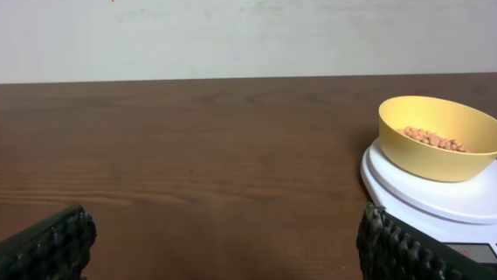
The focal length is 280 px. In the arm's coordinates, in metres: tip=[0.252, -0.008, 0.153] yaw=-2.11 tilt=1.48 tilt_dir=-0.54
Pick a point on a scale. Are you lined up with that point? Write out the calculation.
Scale: at (454, 210)
Where the gripper would land if lowered vertically: below the picture
Error right in the picture ~ 0.209 m
Error up in the picture ~ 0.118 m
Picture right, in the arm's axes = (cos(yaw), sin(yaw)) = (cos(-2.11), sin(-2.11)) = (-0.513, -0.858)
Picture up, in the arm's axes = (-sin(yaw), cos(yaw)) = (0.858, -0.513)
Move = error right * picture right + error up * picture up = 0.209 * (-0.513, -0.858) + 0.118 * (0.858, -0.513) = (-0.006, -0.240) m
New position = tip + move = (0.252, -0.008) + (-0.006, -0.240) = (0.246, -0.248) m
Distance to move = sqrt((-0.006)**2 + (-0.240)**2) = 0.240 m
Lined up (within 0.02 m)? 0.240 >= 0.02, so no
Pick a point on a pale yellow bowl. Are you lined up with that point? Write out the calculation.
Pale yellow bowl: at (445, 116)
Where the gripper would land if lowered vertically: below the picture
Error right in the picture ~ 0.256 m
Error up in the picture ~ 0.226 m
Picture right, in the arm's axes = (cos(yaw), sin(yaw)) = (cos(-2.11), sin(-2.11)) = (-0.513, -0.858)
Picture up, in the arm's axes = (-sin(yaw), cos(yaw)) = (0.858, -0.513)
Move = error right * picture right + error up * picture up = 0.256 * (-0.513, -0.858) + 0.226 * (0.858, -0.513) = (0.063, -0.336) m
New position = tip + move = (0.252, -0.008) + (0.063, -0.336) = (0.315, -0.344) m
Distance to move = sqrt(0.063**2 + (-0.336)**2) = 0.342 m
Lined up (within 0.02 m)? 0.342 >= 0.02, so no
